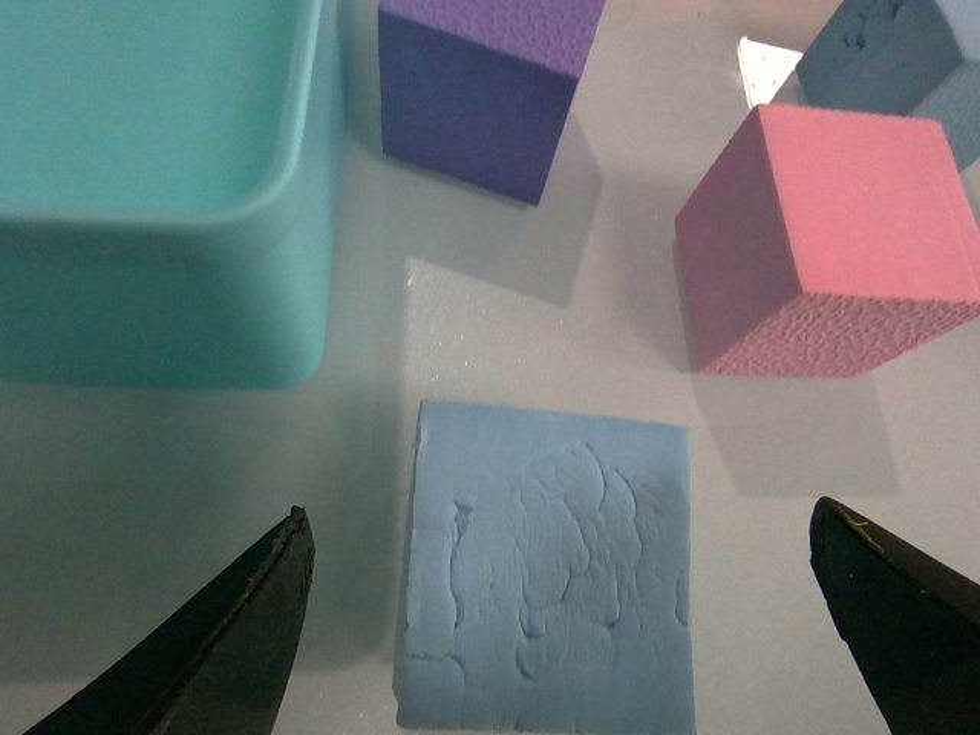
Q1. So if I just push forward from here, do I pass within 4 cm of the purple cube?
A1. no

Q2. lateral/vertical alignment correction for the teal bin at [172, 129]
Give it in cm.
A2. 12.1 left / 3.8 up

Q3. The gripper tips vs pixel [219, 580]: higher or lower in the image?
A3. higher

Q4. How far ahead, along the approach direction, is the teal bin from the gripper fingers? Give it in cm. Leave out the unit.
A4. 15.3

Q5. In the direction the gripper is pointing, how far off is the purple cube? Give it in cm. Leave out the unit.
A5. 11.8

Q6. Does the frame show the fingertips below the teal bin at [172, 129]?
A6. yes

